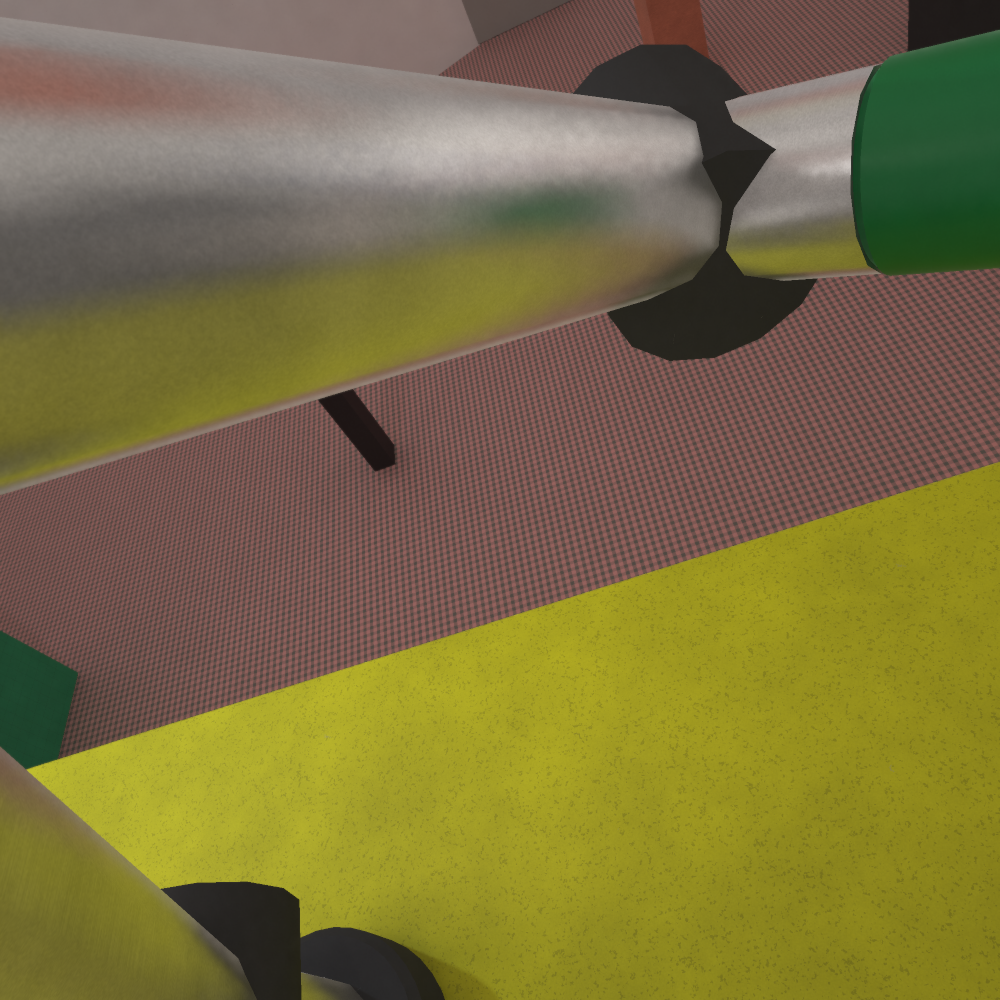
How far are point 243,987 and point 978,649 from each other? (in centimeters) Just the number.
33.5
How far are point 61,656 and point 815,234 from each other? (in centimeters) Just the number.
189.0
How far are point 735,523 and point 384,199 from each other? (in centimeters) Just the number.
126.9
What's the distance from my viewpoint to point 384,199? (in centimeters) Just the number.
12.8
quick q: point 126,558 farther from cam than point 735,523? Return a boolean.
true
